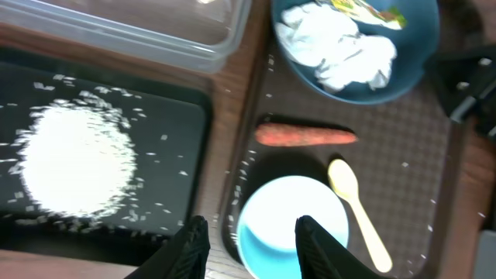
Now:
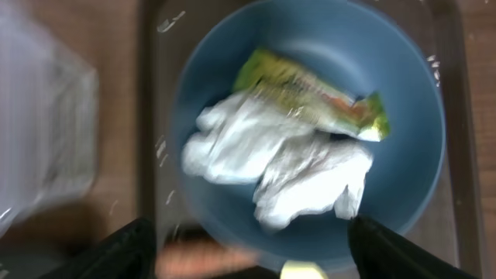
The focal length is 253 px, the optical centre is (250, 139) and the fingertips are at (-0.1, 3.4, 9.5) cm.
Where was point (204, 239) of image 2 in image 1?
[287, 124]
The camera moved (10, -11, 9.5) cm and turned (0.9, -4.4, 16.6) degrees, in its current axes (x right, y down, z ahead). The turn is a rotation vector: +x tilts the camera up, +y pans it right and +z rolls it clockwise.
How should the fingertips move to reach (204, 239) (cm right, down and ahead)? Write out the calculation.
Match in image 1: (287, 124)
Lens distortion: small
Without the rotation = (287, 124) rotated by (-0.9, 4.4, -16.6) degrees = (301, 115)
Disparity in y = 115 - 239 = -124 px
Pixels from centre = 115 - 139 = -24 px
Depth = (focal length · move down - pixels from centre · move ahead) / disparity = (253 · (-11) - (-24) · 9.5) / (-124) = (-2783 - (-228)) / (-124) = -2555 / (-124) = 20.6 cm
Right of the camera = (x - centre x) · depth / focal length = (204 - 250) · 20.6 / 253 = -3.7 cm
Down from the camera = (y - centre y) · depth / focal length = (239 - 139) · 20.6 / 253 = 8.1 cm
From the fingertips = (right, down, depth) - fingertips = (-3.7, 8.1, 20.6) - (-0.1, 3.4, 9.5) = (-3.6, 4.7, 11.1) cm
Between the fingers? no
